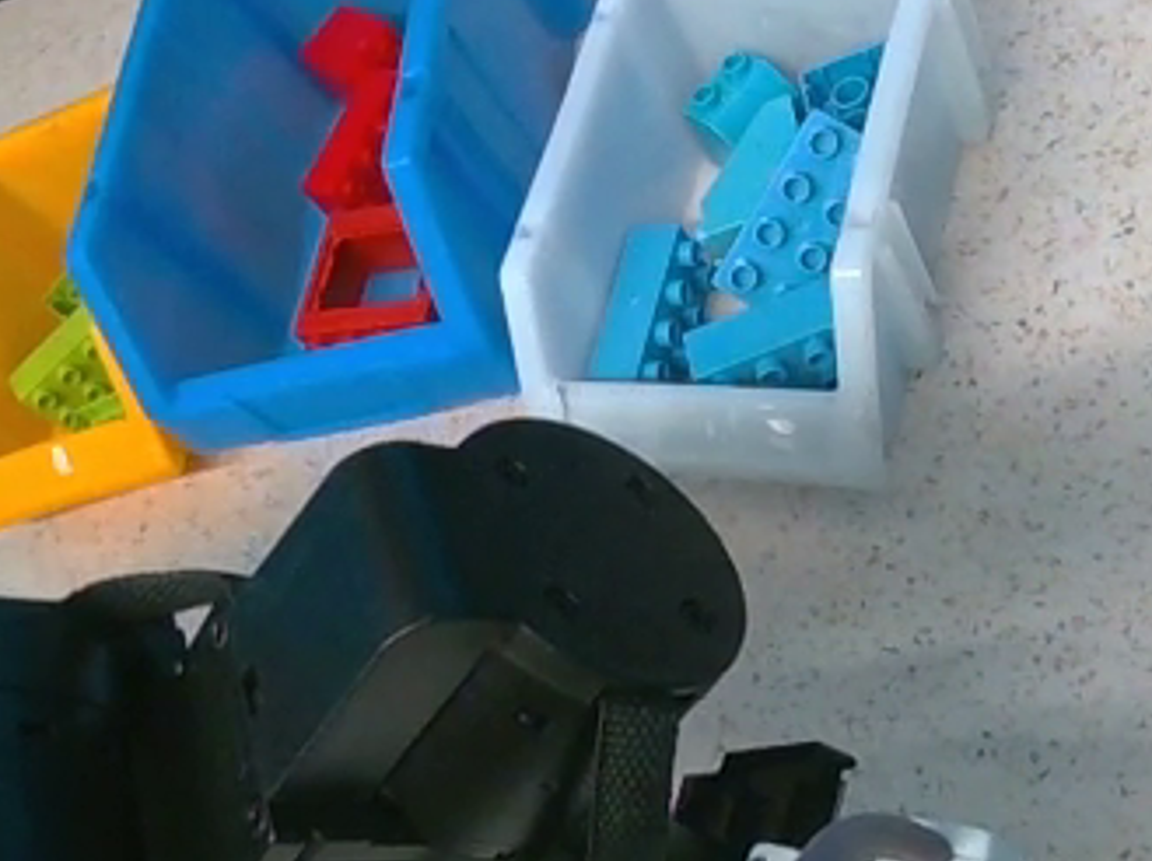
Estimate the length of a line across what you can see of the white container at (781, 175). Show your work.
Real span ≈ 12.8 cm
Edges: (556, 128), (943, 209)
Span in pixels = √((943 − 556)² + (209 − 128)²) = 395 px
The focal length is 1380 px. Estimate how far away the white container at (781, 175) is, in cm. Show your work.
Distance from the camera = focal length × real span ÷ span in pixels = 1380 × 12.8 ÷ 395 = 44.7 cm
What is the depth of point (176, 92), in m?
0.55
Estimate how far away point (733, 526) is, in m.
0.45
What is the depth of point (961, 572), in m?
0.40
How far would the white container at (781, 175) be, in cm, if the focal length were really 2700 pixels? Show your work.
Distance from the camera = focal length × real span ÷ span in pixels = 2700 × 12.8 ÷ 395 = 87.5 cm
